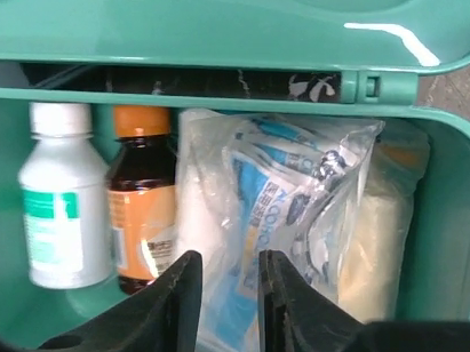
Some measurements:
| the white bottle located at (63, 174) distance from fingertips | 12.3 centimetres |
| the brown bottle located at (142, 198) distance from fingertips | 8.6 centimetres |
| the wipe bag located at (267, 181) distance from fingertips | 3.0 centimetres |
